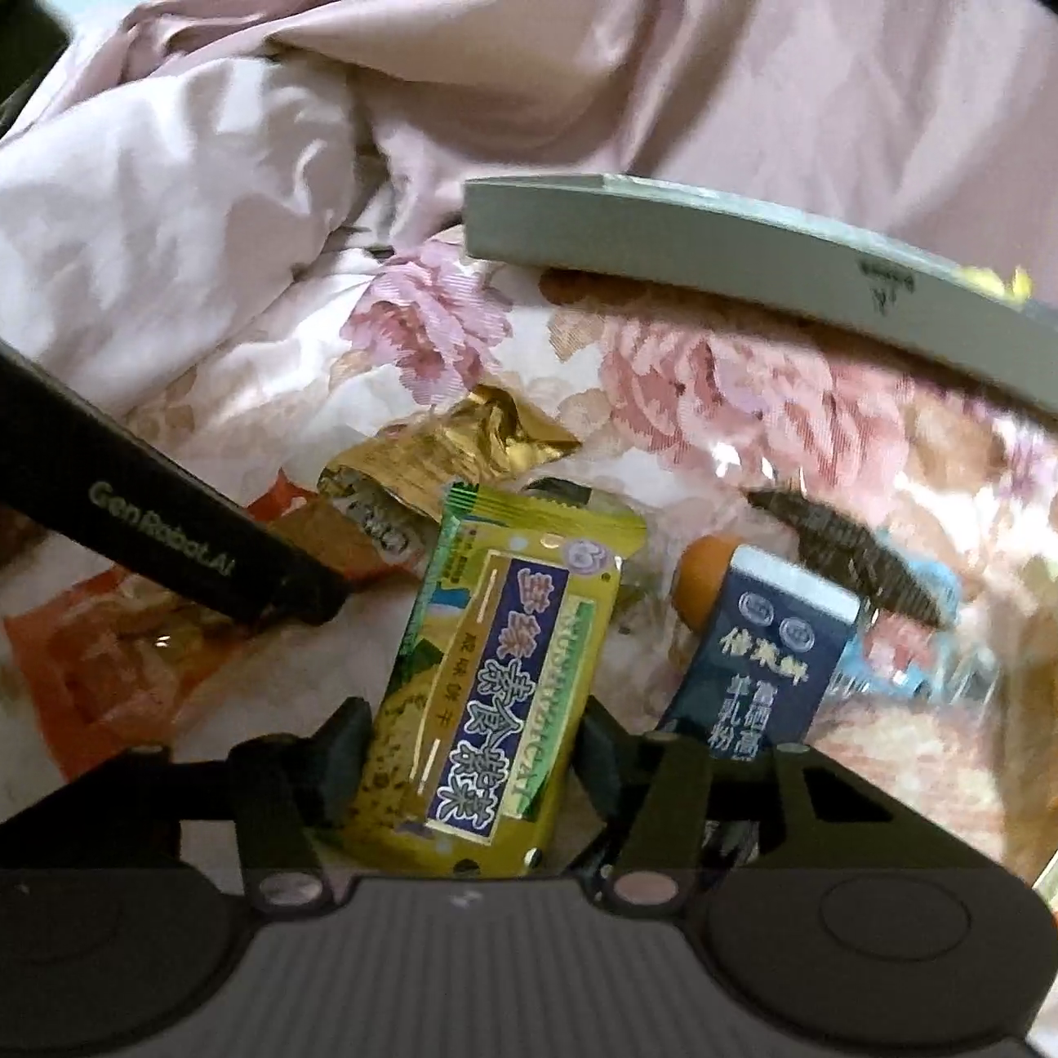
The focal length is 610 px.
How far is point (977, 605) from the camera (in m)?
0.172
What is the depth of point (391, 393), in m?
0.256
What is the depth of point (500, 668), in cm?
11.5
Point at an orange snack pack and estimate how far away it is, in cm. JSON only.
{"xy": [80, 678], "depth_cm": 14.9}
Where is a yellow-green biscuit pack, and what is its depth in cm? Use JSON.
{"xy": [488, 686], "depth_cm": 11.4}
